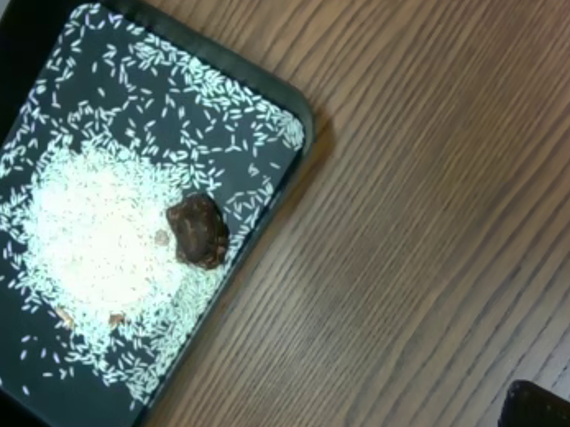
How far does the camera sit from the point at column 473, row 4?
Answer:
roughly 0.296 meters
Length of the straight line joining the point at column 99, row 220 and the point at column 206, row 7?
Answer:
roughly 0.144 meters
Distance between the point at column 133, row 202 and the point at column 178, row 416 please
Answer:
roughly 0.135 meters
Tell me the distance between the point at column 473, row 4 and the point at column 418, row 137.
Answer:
roughly 0.077 meters
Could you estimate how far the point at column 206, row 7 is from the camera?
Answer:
roughly 0.313 meters
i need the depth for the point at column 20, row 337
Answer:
roughly 0.333 meters
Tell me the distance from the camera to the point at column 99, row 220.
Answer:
roughly 0.323 meters
